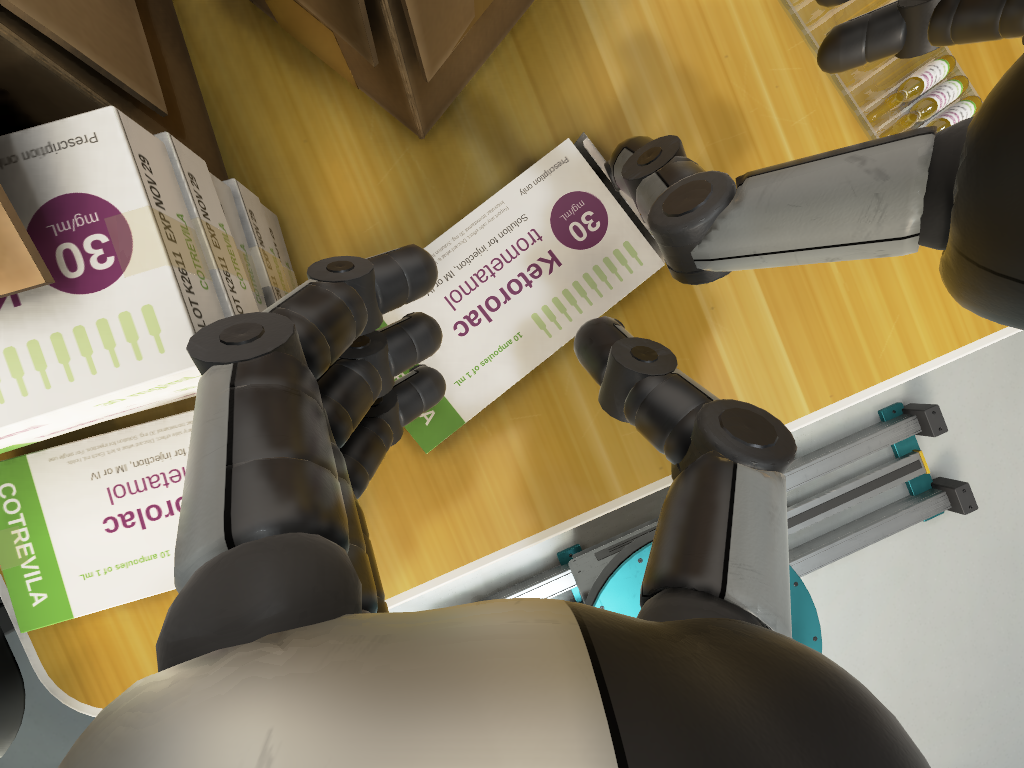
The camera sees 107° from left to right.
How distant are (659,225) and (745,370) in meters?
0.137

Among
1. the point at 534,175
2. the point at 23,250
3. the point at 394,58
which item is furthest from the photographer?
the point at 534,175

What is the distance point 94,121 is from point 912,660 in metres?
1.601

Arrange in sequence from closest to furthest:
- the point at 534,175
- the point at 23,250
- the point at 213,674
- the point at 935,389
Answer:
the point at 213,674 < the point at 23,250 < the point at 534,175 < the point at 935,389

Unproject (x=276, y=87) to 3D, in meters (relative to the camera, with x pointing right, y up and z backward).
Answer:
(-0.117, 0.147, -0.189)

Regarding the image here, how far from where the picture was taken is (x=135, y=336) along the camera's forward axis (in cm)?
10.5

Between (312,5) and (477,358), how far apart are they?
0.466 feet

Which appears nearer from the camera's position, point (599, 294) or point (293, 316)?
point (293, 316)

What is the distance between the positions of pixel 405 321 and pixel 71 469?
0.176 metres

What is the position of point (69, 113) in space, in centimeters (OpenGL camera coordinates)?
(-14.4, 8.8, -12.4)

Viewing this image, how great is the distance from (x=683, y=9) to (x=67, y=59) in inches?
10.25

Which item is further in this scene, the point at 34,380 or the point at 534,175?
the point at 534,175

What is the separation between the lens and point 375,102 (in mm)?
192

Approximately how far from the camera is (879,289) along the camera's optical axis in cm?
20.7

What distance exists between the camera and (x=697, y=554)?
0.215 ft

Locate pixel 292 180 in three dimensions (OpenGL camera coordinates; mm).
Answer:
(-109, 101, -189)

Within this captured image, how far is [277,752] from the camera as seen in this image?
0.026 metres

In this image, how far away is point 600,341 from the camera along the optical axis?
4.79 inches

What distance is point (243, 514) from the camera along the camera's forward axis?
0.043 m

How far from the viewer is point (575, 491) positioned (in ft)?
0.649

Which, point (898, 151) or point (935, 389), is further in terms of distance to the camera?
point (935, 389)

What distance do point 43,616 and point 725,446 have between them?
0.922 feet

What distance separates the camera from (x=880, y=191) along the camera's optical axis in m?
0.072
